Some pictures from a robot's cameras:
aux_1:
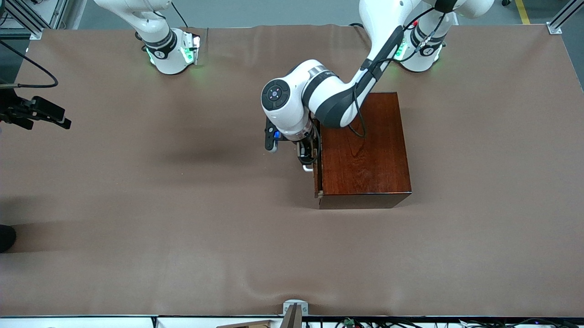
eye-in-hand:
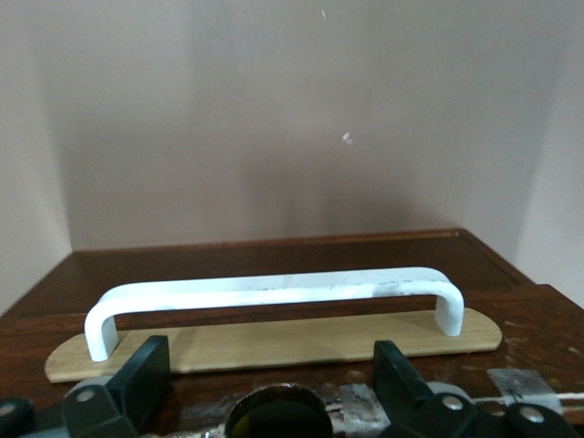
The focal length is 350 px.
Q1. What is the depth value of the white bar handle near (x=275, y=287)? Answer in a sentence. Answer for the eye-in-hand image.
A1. Measured from the camera, the white bar handle near (x=275, y=287) is 15 cm away.

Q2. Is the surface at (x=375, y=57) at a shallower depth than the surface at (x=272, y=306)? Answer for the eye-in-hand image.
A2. No.

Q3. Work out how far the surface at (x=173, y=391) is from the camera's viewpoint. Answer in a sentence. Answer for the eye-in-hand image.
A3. The surface at (x=173, y=391) has a depth from the camera of 15 cm.

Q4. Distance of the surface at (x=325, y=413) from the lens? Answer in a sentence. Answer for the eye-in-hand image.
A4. The z-distance from the camera to the surface at (x=325, y=413) is 14 cm.

